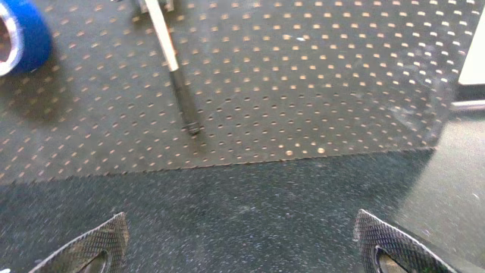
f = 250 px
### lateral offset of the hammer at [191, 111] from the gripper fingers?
72 mm left

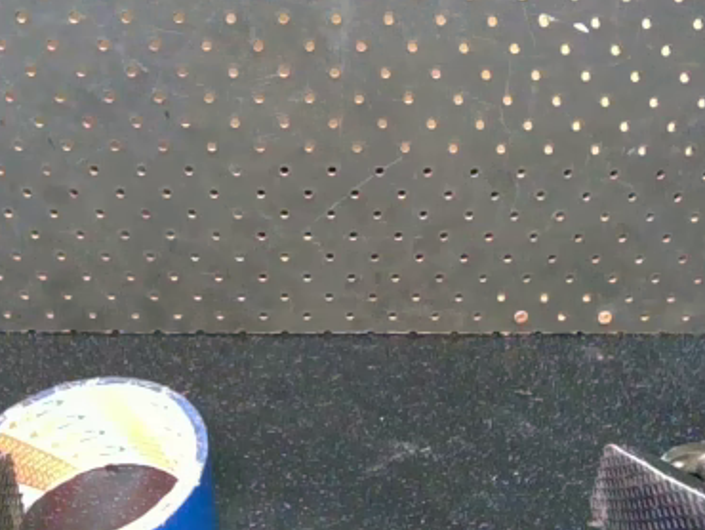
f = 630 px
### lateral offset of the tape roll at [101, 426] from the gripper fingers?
95 mm left

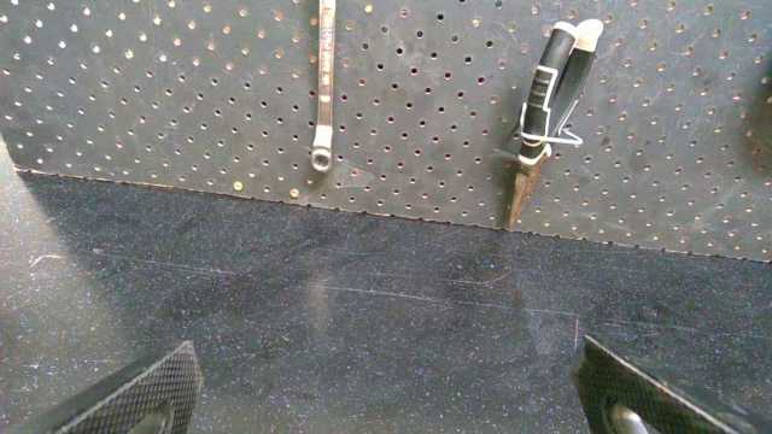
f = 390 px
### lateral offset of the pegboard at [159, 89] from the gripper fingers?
192 mm left

